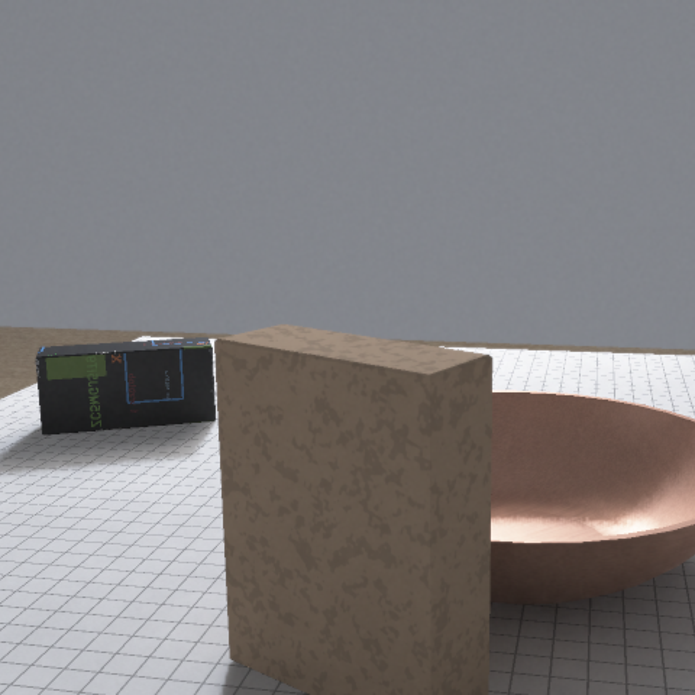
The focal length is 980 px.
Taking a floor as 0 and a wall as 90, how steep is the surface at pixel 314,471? 90 degrees
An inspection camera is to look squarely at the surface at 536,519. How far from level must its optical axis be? 90 degrees
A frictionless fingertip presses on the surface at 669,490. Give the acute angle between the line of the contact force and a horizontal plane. 46 degrees
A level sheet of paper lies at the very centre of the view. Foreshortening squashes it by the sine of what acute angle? 12 degrees
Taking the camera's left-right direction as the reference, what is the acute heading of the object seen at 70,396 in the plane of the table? 12 degrees
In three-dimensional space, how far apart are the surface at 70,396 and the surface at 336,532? 31.0 centimetres
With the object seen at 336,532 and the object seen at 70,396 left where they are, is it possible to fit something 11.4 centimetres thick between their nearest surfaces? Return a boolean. true
